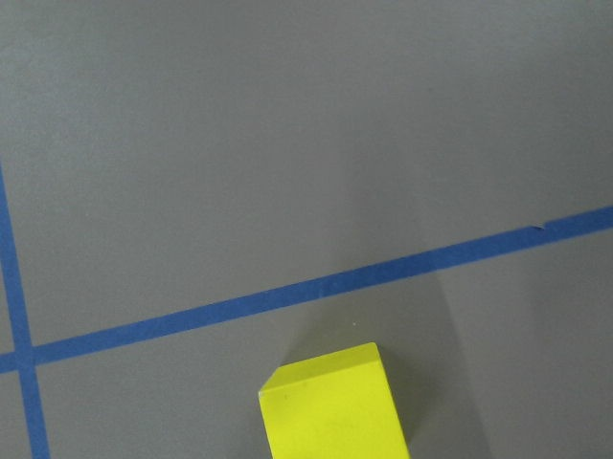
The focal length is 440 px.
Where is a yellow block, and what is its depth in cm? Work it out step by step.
Position in the image: (327, 405)
Opposite edges: (267, 432), (391, 400)
Size in the image = √((391 − 267)² + (432 − 400)²) = 128 px
Physical size ≈ 4.9 cm
Depth = focal length × physical size / size in the image = 440 × 4.9 / 128 = 16.8 cm
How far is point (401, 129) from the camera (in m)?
0.222
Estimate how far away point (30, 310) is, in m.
0.238
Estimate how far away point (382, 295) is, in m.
0.216
